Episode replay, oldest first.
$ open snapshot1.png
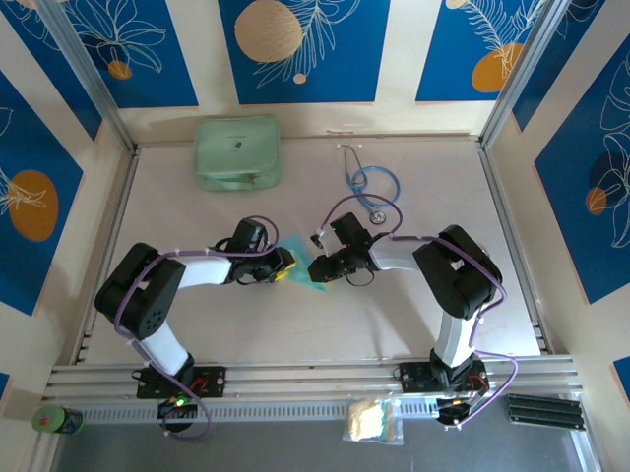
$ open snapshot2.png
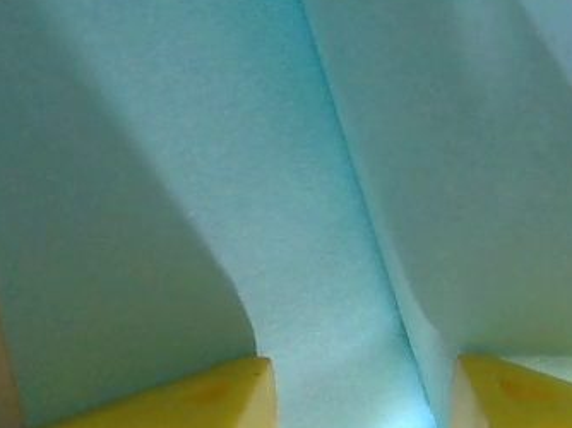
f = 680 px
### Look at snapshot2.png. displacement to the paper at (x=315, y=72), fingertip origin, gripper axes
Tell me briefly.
0.2 in left, 1.8 in up and 0.2 in forward, relative to the hand.

